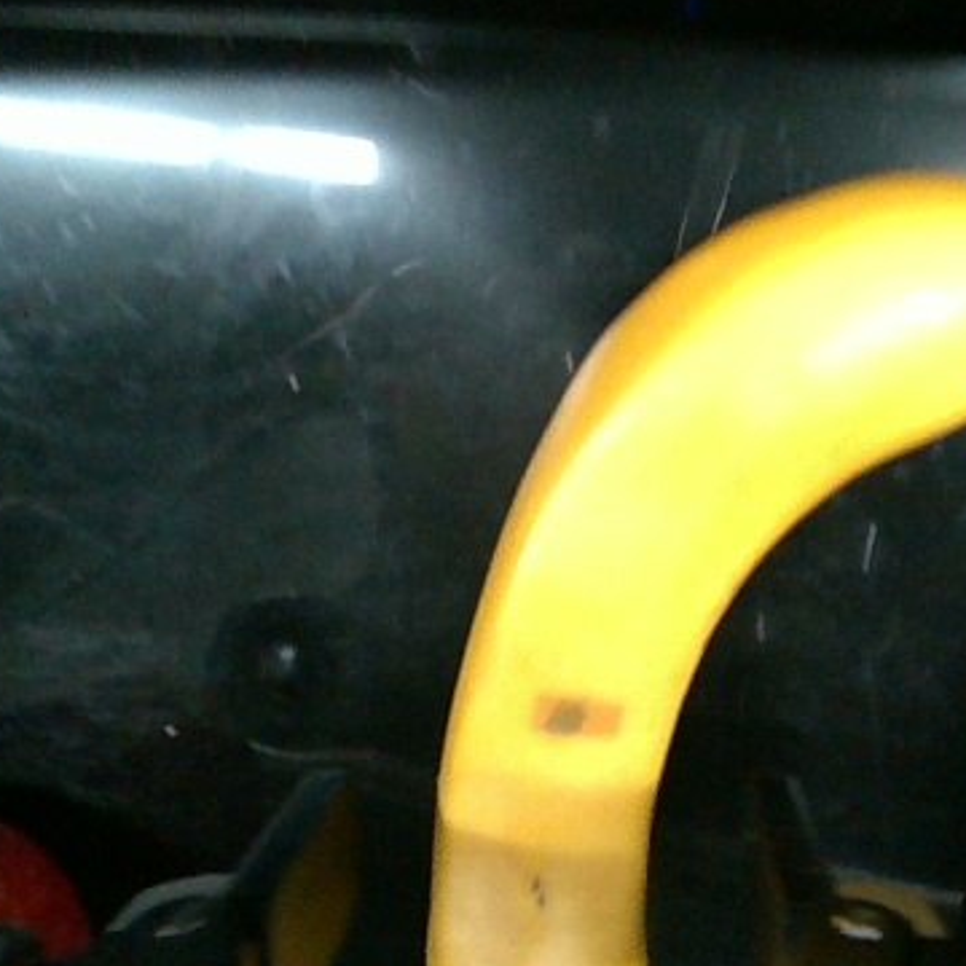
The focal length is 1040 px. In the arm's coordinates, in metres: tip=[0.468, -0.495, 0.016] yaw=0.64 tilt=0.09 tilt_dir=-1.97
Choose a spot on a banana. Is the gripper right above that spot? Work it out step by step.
Banana: at (876, 312)
Spot straight below the gripper: (547, 863)
Gap right in the picture ≈ 0.046 m
Gap up in the picture ≈ 0.085 m
Picture right, in the arm's axes = (cos(yaw), sin(yaw)) = (cos(0.64), sin(0.64)) = (0.802, 0.597)
Picture up, in the arm's axes = (-sin(yaw), cos(yaw)) = (-0.597, 0.802)
Move = gap right × picture right + gap up × picture up = 0.046 × (0.802, 0.597) + 0.085 × (-0.597, 0.802) = (-0.014, 0.096) m
Target = tip + move = (0.468, -0.495) + (-0.014, 0.096) = (0.454, -0.399) m
Distance to move = √((-0.014)² + 0.096²) = 0.097 m
Lined up (within 0.02 m)? 0.097 ≥ 0.02, so no
